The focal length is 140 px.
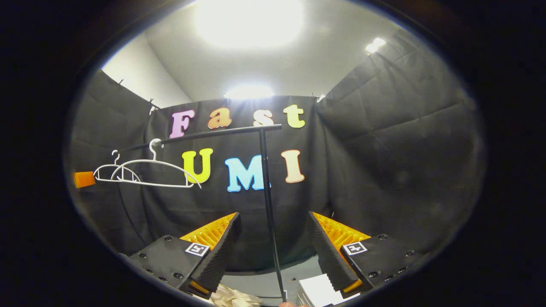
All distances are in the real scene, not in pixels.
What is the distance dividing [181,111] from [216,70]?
4.309 feet

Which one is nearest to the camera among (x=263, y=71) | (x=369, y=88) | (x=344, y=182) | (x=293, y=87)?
(x=369, y=88)

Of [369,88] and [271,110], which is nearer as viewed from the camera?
[369,88]

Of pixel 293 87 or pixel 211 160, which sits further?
pixel 293 87

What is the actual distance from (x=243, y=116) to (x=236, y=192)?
68.0 centimetres

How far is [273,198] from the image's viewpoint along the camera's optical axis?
93.2 centimetres

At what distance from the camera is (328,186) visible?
3.177 feet

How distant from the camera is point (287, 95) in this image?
1.168 m

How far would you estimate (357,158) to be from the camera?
26.99 inches

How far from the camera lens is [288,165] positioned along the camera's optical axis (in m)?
1.010

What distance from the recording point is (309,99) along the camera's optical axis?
115.7 centimetres

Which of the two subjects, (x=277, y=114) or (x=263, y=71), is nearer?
(x=277, y=114)

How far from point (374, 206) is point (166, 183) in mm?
1405

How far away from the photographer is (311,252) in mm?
861

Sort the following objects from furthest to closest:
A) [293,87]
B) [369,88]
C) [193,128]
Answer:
[293,87], [193,128], [369,88]

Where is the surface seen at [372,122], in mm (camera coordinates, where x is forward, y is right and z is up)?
(502, 462, 186)

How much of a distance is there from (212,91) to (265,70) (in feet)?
3.771

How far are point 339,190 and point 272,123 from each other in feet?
2.544

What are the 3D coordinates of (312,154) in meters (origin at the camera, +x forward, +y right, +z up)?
(1.047, 0.303, 0.025)

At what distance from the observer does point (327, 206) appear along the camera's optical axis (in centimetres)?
95.1

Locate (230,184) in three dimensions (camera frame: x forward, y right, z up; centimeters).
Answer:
(90.8, -30.5, -22.2)

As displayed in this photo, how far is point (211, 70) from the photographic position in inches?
63.88

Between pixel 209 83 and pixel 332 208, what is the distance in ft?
9.023
